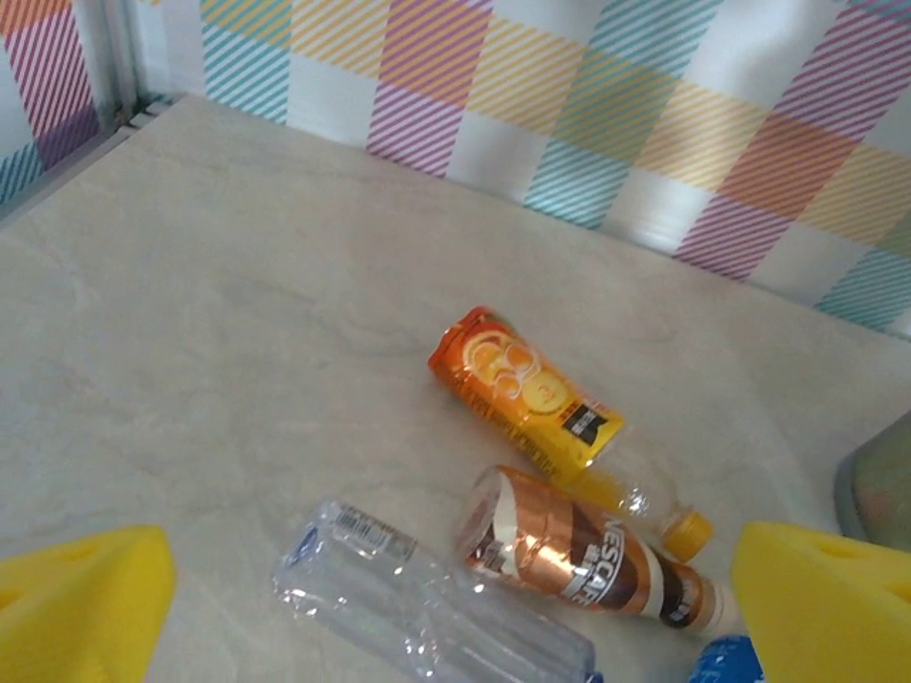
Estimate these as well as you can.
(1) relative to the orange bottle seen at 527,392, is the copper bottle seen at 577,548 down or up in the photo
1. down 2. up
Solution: 1
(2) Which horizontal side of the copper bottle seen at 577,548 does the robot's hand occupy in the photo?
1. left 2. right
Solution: 1
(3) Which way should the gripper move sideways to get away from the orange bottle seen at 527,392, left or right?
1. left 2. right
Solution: 1
